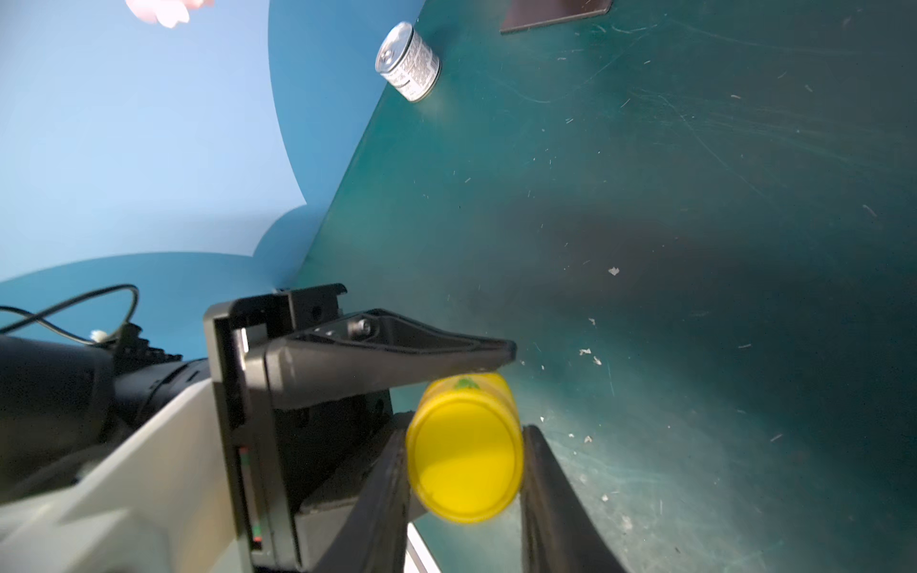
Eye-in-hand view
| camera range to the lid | 8 centimeters |
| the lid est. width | 3 centimeters |
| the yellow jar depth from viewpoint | 8 centimeters |
